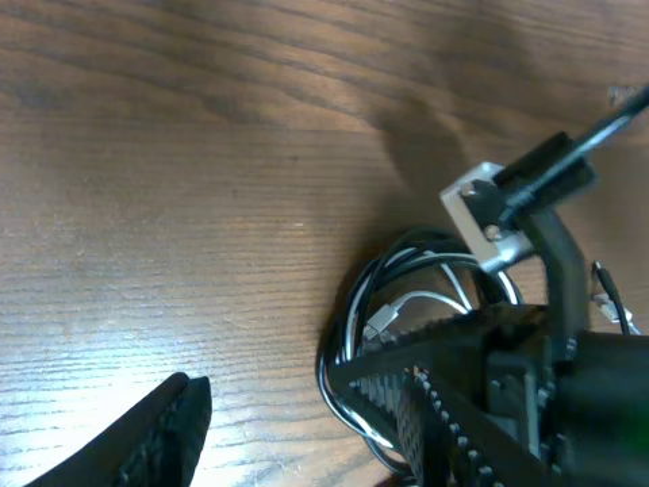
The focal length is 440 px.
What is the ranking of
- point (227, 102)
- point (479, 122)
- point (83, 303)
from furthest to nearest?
point (479, 122)
point (227, 102)
point (83, 303)

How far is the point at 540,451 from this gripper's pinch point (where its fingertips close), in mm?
97

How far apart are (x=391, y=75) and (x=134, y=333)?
20.2 centimetres

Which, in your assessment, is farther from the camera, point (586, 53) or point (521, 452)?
point (586, 53)

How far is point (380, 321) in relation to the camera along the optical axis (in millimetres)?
260

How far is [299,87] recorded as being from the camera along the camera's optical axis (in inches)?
9.38

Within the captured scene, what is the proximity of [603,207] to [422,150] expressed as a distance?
175mm

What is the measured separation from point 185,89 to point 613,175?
0.326 m

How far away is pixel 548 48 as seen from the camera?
31.9 centimetres

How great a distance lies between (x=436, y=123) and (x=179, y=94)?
15.5 centimetres

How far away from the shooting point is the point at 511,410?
0.461 feet

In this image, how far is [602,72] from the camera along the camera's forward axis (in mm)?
344

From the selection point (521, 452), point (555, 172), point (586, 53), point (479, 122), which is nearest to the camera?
point (521, 452)

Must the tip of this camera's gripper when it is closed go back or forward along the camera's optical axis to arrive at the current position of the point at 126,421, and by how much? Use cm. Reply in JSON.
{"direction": "back", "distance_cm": 2.5}

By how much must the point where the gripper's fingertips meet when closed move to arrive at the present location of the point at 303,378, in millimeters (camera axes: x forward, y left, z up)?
(147, 7, -41)

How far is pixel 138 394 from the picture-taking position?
0.206m

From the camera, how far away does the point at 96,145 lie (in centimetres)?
19.6

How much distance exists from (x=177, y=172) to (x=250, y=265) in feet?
0.195

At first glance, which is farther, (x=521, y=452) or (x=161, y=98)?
(x=161, y=98)

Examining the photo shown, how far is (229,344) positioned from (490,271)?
5.14 inches

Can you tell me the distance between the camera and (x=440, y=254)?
10.32 inches

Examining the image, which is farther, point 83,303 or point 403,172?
point 403,172

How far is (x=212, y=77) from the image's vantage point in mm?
218

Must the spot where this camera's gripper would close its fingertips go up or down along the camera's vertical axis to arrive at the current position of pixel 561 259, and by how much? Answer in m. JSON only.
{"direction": "up", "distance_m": 0.028}

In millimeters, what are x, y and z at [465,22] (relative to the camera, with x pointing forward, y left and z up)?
(286, -91, 143)

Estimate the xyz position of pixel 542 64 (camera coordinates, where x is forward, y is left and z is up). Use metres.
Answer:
(0.317, -0.155, 0.127)

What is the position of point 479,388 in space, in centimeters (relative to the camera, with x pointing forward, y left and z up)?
(15.1, -5.2, -4.9)
